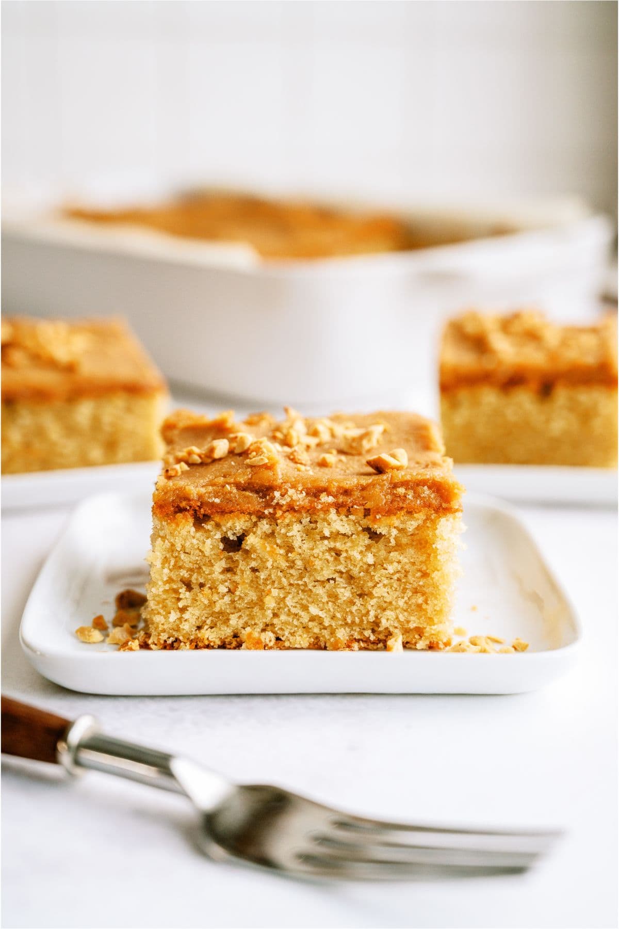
(1) How much distance lies between the fork tine at (398,869) and the second cake slice at (303,534), point to point? A rough figure will do.
Solution: Approx. 9 centimeters
(2) How long is the white serving plate in background at (479,606) please? A rough figure will do.
Solution: Approx. 13 centimeters
(3) how wide would u say the second cake slice at (303,534) is
A rough figure will do.
Solution: Approx. 7 centimeters
(4) Which sits further from the lens, the baked cake in dish at (276,224) or the fork tine at (398,869)?
Solution: The baked cake in dish
(5) What's the camera's distance to the white serving plate in background at (479,606)? A rough figure will do.
Solution: Approx. 38 centimeters
(6) What depth would a depth sensor at the camera report for the second cake slice at (303,534)? A rough figure will do.
Solution: Approx. 36 centimeters
